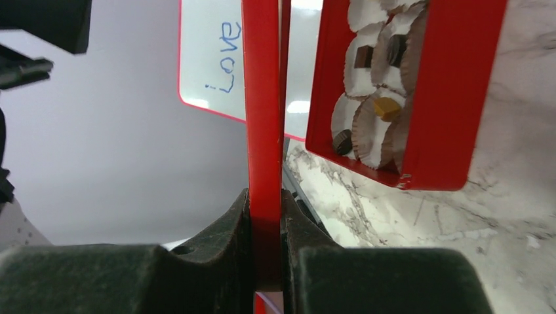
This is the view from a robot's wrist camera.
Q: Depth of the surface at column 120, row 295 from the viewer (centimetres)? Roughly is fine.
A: 3 cm
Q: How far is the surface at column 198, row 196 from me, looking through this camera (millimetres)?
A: 729 mm
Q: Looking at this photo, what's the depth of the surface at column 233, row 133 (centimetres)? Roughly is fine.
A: 68 cm
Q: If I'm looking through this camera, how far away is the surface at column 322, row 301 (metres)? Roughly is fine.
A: 0.03 m
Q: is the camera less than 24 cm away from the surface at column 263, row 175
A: yes
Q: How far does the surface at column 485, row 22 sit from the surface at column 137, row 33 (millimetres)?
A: 560 mm
